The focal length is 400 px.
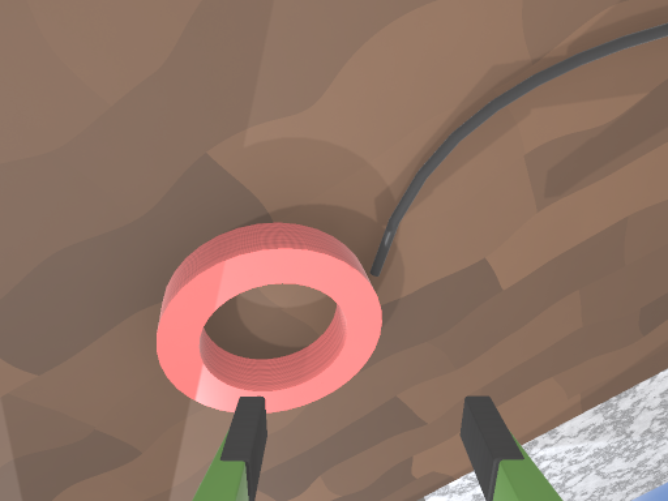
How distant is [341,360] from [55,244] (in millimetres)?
151

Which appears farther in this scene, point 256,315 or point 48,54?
point 256,315

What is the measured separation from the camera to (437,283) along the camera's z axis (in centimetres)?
24.6

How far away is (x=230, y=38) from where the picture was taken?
15.1 centimetres

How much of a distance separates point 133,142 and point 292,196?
2.77 inches

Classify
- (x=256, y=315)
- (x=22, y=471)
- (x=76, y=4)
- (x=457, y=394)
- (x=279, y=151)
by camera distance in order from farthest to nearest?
(x=457, y=394) → (x=22, y=471) → (x=256, y=315) → (x=279, y=151) → (x=76, y=4)

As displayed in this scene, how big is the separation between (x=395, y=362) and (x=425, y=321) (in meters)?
0.038

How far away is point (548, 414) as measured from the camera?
0.369 metres

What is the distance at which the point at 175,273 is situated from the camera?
7.73 inches

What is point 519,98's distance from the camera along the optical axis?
192 mm

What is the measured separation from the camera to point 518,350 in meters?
0.303

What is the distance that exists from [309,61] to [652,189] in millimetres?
224

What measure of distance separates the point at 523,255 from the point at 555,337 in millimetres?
98

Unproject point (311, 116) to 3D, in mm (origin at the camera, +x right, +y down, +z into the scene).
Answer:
(-10, -58, 174)

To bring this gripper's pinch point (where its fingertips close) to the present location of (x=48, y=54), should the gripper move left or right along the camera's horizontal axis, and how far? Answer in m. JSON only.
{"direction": "left", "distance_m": 0.111}

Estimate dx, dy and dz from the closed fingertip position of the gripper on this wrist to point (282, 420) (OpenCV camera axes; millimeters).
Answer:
(-47, 62, 144)

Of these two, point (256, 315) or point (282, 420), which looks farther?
point (282, 420)

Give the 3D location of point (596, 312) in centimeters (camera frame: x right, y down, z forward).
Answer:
(19.7, 4.6, 30.0)

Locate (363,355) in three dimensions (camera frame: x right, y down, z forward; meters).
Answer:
(0.017, 0.060, 0.229)

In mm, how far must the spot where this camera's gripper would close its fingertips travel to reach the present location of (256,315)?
104

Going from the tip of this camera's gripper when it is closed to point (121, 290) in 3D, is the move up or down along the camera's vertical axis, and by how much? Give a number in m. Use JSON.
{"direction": "up", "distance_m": 0.038}

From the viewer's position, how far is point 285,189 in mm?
189

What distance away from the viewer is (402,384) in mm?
293

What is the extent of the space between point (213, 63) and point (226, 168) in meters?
0.043

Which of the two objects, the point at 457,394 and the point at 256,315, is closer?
the point at 256,315

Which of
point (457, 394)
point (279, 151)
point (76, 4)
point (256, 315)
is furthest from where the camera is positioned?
point (457, 394)

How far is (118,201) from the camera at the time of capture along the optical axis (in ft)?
0.571
